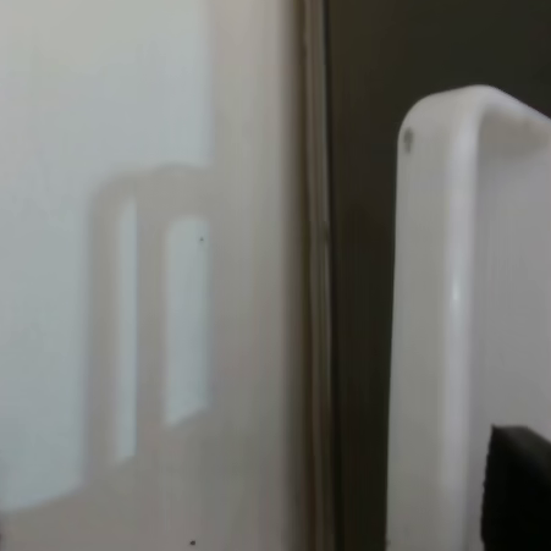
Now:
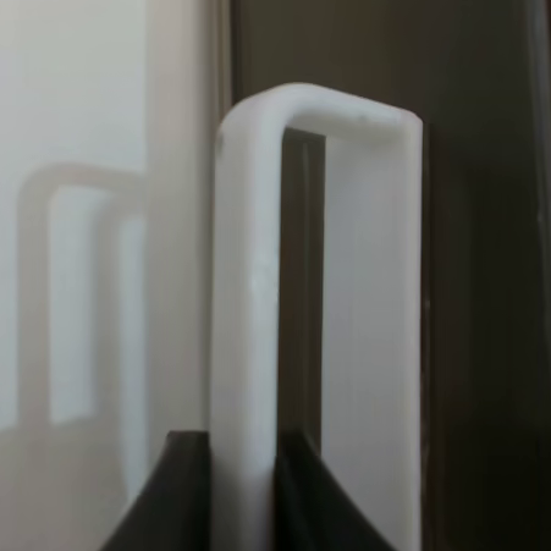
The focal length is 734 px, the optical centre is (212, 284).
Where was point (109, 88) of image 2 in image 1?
[105, 61]
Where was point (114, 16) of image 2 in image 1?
out of view
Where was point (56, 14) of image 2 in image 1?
out of view
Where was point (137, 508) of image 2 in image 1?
on the gripper
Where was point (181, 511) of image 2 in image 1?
on the gripper
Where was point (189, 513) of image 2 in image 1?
on the gripper
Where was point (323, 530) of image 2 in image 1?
on the gripper
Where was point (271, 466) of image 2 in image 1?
on the gripper
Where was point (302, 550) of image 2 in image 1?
on the gripper
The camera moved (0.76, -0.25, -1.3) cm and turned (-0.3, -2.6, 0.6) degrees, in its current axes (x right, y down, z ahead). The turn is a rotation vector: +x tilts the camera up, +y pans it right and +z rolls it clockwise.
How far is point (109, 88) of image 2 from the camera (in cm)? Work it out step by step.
Same point in image 1: (105, 61)
Lens distortion: small
Corrected for the turn = (105, 61) rotated by (0.3, 2.6, -0.6) degrees = (136, 59)
Shift in y = 59 − 88 = -29 px
Pixels from centre = 59 − 284 = -225 px
Depth = (focal length × move down − pixels from centre × move ahead) / shift = (734 × (-0.25) − (-225) × (-1.3)) / (-29) = (-183.5 − 292.5) / (-29) = -476 / (-29) = 16.4 cm
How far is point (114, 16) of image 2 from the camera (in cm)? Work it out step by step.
Same point in image 1: out of view, so can't triangulate
Estimated depth ≈ 16.8 cm
